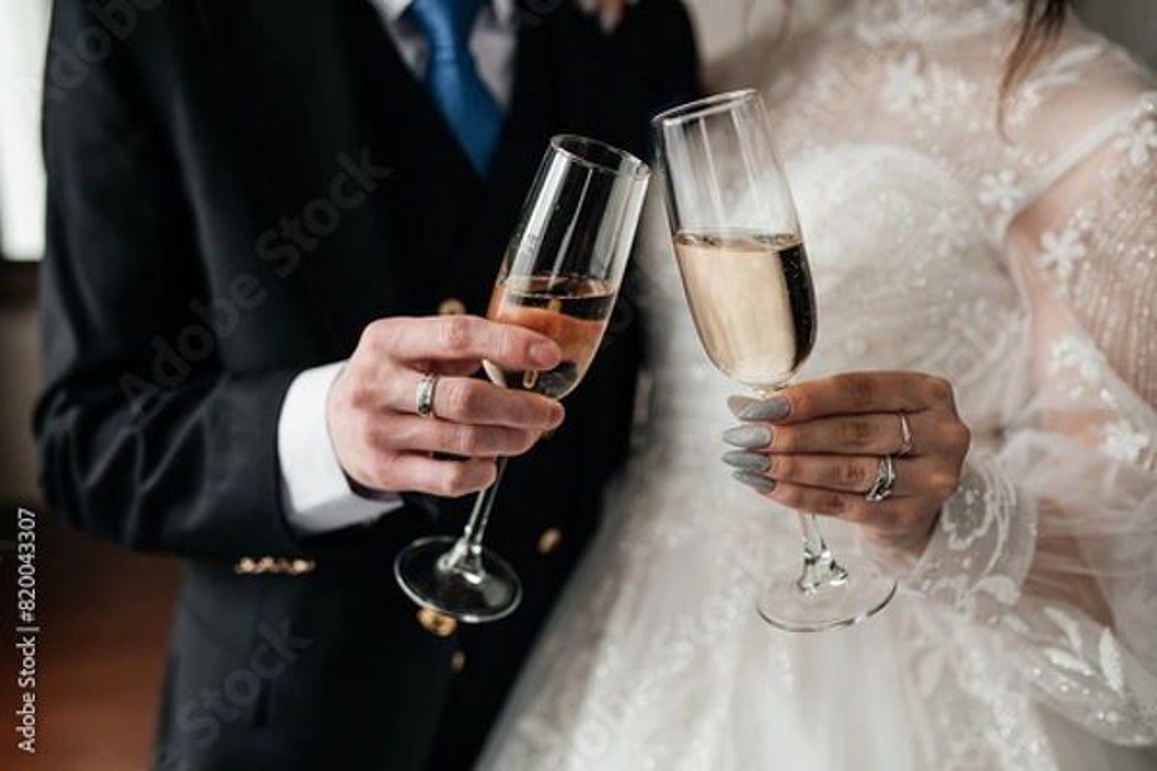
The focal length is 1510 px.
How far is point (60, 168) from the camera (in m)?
0.741
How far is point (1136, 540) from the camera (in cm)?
71.6
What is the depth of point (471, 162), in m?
0.789
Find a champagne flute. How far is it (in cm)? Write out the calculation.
Location: (754, 309)
Edge pixels: (704, 101), (832, 625)
Size in pixels = sqrt((832 - 704)^2 + (625 - 101)^2) = 539 px
True size ≈ 22.0 cm
Depth = focal length * true size / size in pixels = 1510 * 22.0 / 539 = 61.6 cm
